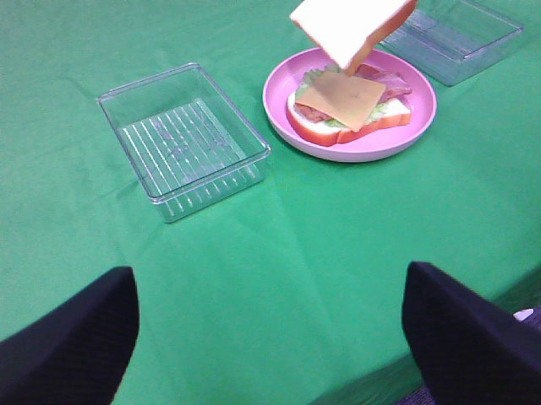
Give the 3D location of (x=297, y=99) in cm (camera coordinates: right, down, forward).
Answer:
(3.6, -10.3, 51.1)

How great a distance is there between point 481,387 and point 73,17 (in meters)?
0.805

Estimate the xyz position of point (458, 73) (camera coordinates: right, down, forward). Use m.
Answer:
(0.250, -0.145, 0.554)

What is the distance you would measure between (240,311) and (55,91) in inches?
16.57

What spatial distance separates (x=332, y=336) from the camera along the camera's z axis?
0.356 metres

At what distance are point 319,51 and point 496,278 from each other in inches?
14.11

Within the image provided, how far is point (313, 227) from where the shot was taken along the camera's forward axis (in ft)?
1.401

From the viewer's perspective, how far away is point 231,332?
1.180 feet

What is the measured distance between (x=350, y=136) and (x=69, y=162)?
0.332m

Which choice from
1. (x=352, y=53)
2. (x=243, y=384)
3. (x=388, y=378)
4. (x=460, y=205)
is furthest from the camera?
(x=460, y=205)

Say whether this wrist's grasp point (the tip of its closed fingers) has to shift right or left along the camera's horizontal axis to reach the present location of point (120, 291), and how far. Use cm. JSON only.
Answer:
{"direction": "left", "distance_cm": 3.8}

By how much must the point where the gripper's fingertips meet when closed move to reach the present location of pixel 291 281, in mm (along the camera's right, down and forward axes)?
(21, 59, 268)

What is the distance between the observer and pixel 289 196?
45.4cm

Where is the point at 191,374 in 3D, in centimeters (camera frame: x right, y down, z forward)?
(-6.2, 15.4, 33.9)

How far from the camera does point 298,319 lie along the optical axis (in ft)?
1.201

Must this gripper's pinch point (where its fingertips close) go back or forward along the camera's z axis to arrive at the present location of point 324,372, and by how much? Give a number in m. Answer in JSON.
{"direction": "forward", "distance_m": 0.217}

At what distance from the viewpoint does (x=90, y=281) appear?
39.4 cm

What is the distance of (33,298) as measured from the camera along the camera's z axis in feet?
1.261

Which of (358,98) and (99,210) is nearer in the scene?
(99,210)

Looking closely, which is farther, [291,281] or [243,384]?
[291,281]

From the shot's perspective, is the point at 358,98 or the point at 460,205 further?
the point at 358,98

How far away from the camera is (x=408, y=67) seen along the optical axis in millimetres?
548

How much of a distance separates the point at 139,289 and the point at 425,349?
32.7 centimetres

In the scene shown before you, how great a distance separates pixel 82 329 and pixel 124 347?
26 millimetres

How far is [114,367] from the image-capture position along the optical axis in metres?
0.104

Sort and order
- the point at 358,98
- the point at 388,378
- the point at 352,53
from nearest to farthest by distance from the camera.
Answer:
the point at 388,378
the point at 352,53
the point at 358,98

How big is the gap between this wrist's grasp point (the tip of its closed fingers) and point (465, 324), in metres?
0.052
